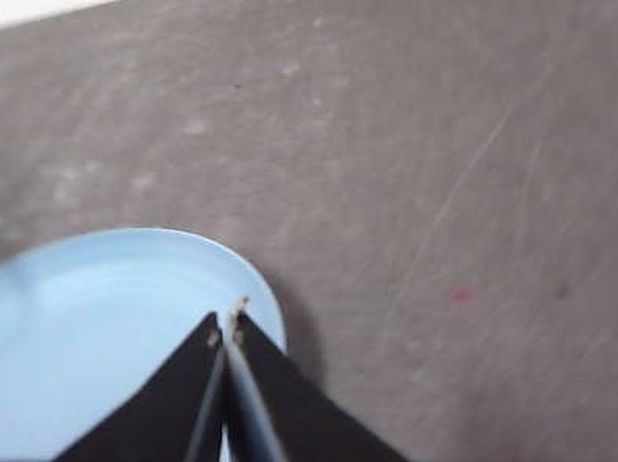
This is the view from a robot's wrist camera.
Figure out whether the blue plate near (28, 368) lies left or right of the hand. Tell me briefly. Easy: left.
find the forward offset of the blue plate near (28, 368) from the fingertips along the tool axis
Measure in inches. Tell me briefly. 6.3 inches.
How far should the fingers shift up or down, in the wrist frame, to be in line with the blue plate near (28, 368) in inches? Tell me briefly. Moving 4.7 inches down aligns it.
